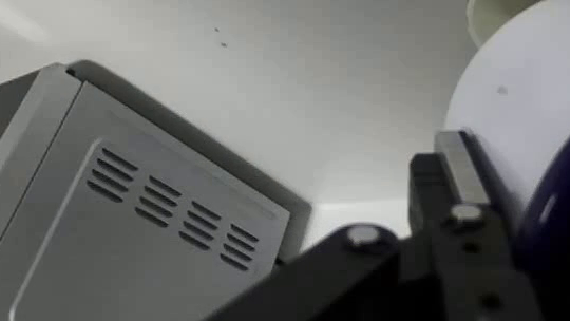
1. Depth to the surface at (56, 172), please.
~564 millimetres
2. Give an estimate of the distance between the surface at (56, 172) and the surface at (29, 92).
~74 millimetres
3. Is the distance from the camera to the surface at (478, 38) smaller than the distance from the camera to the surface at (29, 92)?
yes
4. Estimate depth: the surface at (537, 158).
~138 millimetres
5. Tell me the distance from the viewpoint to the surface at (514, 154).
~148 millimetres
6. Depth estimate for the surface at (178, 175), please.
~621 millimetres
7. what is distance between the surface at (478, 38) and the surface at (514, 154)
~145 millimetres
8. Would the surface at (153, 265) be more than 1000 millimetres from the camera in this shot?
no
